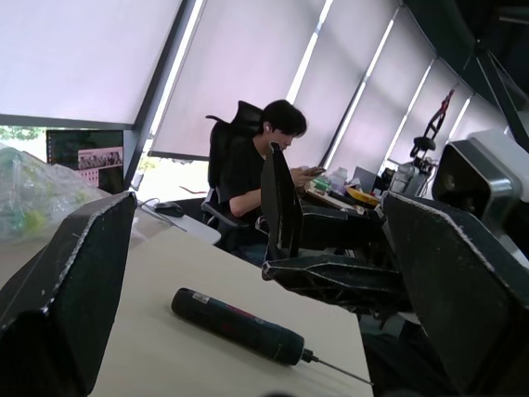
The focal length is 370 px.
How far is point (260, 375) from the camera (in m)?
0.42
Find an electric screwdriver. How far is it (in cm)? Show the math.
Position in the image: (238, 327)
Edge pixels: (265, 356), (279, 325)
Apparent span = √((279 − 265)² + (356 − 325)²) = 34 px
Physical span ≈ 4.0 cm
Distance from the camera = focal length × physical span ÷ apparent span = 370 × 4.0 ÷ 34 = 43.5 cm
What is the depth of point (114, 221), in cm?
8.6
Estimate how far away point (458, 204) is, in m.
0.18
